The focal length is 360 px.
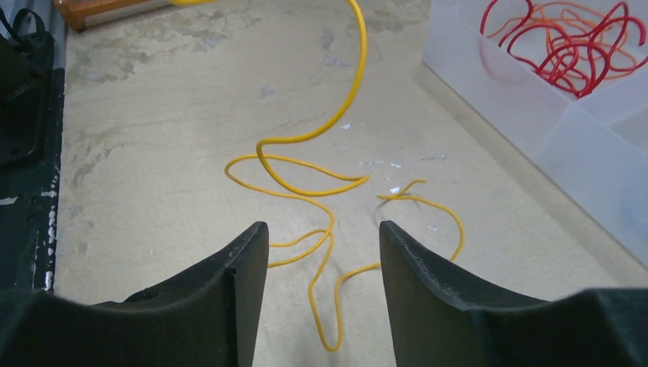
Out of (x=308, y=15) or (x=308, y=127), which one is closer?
(x=308, y=127)

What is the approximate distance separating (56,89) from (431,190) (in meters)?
0.36

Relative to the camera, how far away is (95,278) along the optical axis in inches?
8.91

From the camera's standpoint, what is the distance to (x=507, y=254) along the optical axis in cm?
21.5

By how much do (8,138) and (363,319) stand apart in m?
0.32

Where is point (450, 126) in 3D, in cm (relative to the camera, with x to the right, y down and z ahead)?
(10.0, -4.5, 28.1)

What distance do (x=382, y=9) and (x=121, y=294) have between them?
1.186ft

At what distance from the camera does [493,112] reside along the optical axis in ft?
0.88

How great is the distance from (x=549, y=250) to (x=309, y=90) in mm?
220

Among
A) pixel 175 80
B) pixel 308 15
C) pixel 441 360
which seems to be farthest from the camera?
pixel 308 15

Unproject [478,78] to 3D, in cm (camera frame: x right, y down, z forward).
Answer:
(11.7, -8.0, 27.0)

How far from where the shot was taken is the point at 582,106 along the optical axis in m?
0.21

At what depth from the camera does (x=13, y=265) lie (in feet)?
0.76

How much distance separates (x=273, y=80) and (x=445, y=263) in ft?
0.90

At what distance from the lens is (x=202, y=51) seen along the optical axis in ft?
1.21

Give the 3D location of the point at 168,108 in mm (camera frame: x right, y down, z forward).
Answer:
(-138, -66, 318)

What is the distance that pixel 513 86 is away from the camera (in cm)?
24.2

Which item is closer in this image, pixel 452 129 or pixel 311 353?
pixel 311 353

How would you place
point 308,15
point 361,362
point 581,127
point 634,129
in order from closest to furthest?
point 361,362 < point 581,127 < point 634,129 < point 308,15

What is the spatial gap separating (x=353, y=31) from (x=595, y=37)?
21.3 centimetres

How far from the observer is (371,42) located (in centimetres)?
35.4

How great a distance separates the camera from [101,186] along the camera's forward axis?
0.27 meters
